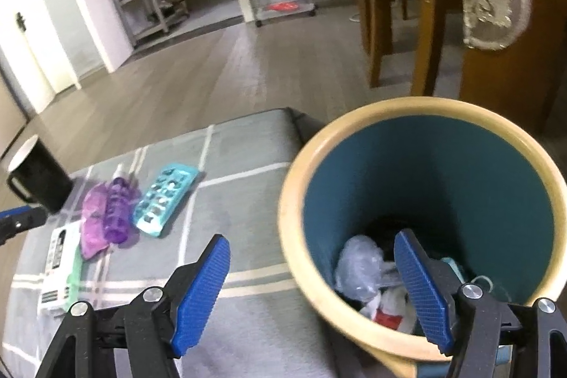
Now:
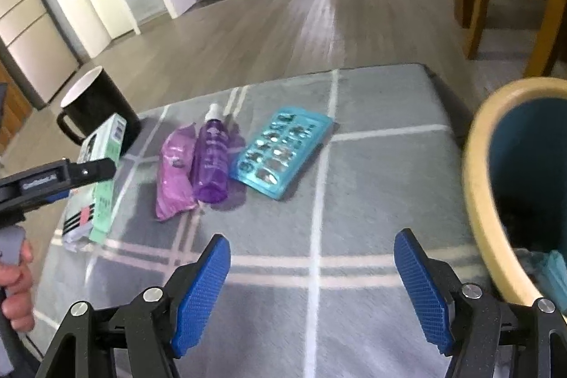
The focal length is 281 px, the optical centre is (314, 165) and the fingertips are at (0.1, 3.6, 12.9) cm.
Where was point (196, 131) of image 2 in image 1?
[106, 188]
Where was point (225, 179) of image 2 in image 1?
[126, 224]
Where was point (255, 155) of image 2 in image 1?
[145, 204]
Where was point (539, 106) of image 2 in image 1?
[390, 126]
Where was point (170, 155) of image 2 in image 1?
[89, 208]
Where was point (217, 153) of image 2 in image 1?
[119, 204]
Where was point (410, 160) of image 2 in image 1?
[253, 196]
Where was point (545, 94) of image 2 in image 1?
[392, 114]
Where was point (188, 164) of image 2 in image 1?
[102, 214]
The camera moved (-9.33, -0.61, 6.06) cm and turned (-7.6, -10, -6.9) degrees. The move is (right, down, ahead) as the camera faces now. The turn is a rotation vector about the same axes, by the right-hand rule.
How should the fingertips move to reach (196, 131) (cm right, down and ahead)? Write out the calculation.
In image 1: (106, 188)
Lens distortion: too large to triangulate
Estimated depth ≈ 31.6 cm
Right of the camera ≈ -14.2 cm
Down from the camera ≈ -4.1 cm
Offset = (right, down, depth) - fingertips = (-14.2, -4.1, 31.6) - (0.1, 3.6, 12.9) = (-14.3, -7.7, 18.7) cm
Between the fingers? no
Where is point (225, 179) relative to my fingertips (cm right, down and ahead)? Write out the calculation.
In image 1: (126, 224)
Lens distortion: too large to triangulate
Estimated depth ≈ 24.3 cm
Right of the camera ≈ -8.0 cm
Down from the camera ≈ 1.2 cm
Offset = (right, down, depth) - fingertips = (-8.0, 1.2, 24.3) - (0.1, 3.6, 12.9) = (-8.1, -2.4, 11.4) cm
Between the fingers? no
